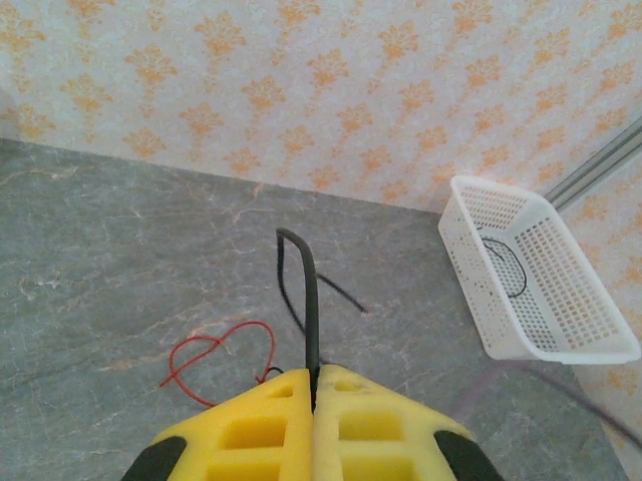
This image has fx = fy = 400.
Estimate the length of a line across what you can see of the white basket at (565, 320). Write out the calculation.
Actual size: about 35.0 cm
Edge pixels: (457, 177), (572, 363)
Size in the image = sqrt((572 - 457)^2 + (363 - 177)^2) = 219 px
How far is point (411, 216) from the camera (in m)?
0.766
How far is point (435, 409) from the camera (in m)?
0.536
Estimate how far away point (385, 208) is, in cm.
75.0
